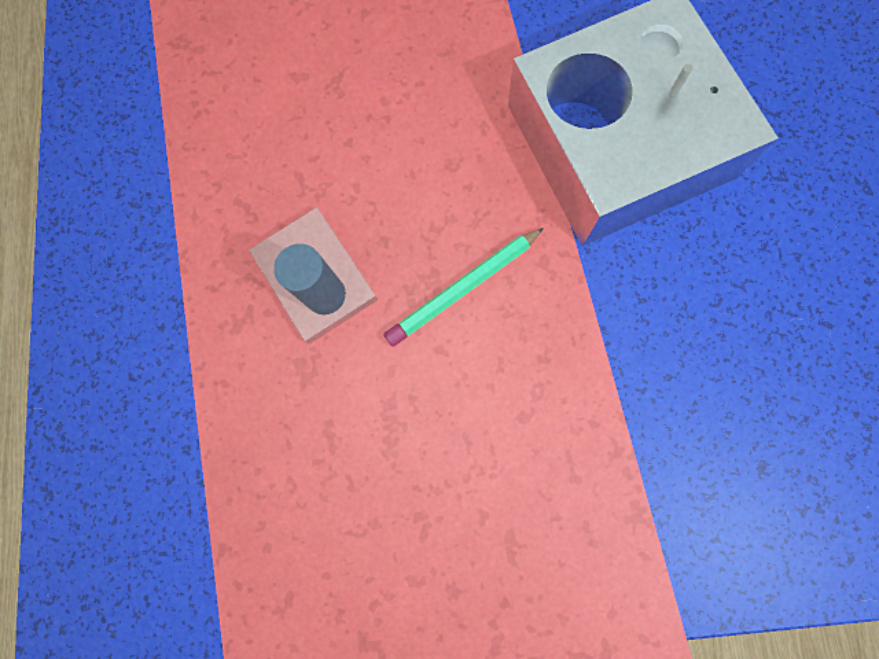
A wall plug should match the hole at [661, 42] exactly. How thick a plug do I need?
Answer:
Approximately 2 centimeters
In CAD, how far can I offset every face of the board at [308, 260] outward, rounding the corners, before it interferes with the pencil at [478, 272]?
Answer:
Approximately 2 centimeters
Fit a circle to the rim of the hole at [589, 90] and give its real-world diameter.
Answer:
Approximately 5 centimeters
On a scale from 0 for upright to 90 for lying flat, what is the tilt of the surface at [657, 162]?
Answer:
Approximately 90°
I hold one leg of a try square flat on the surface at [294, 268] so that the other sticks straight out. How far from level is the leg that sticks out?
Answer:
Approximately 90°
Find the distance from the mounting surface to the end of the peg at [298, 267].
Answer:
Approximately 5 centimeters
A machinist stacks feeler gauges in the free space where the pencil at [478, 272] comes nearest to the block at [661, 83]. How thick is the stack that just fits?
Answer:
Approximately 2 centimeters
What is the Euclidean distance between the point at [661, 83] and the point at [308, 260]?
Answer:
Approximately 22 centimeters
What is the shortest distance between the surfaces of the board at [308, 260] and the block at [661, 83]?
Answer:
Approximately 13 centimeters
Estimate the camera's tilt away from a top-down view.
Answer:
Approximately 12°
